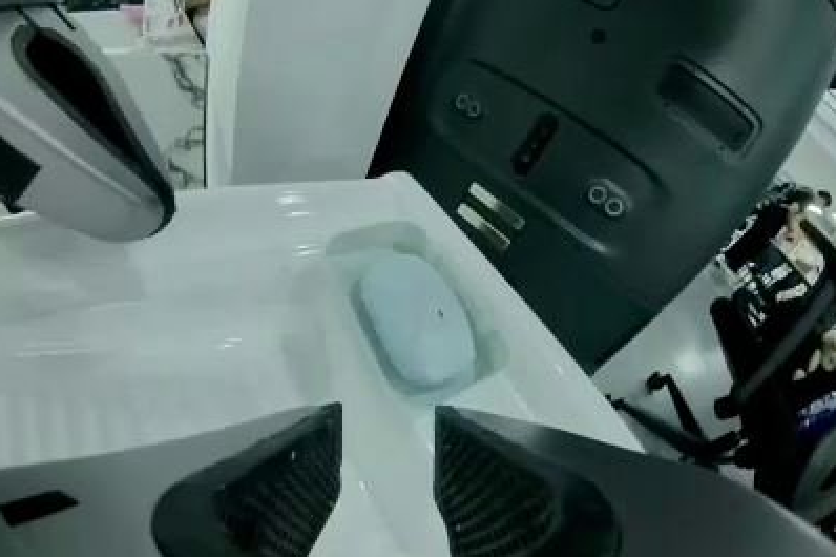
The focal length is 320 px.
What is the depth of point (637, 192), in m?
0.320
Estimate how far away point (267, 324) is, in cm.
19.8
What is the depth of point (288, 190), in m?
0.230
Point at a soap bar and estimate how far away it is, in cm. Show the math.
Location: (419, 320)
Edges: (371, 336), (460, 306)
Size in pixels = √((460 − 371)² + (336 − 306)²) = 94 px
Real size ≈ 5.6 cm
Depth = focal length × real size / size in pixels = 320 × 5.6 / 94 = 19.1 cm
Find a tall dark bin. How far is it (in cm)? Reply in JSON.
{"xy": [637, 45], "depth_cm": 26.1}
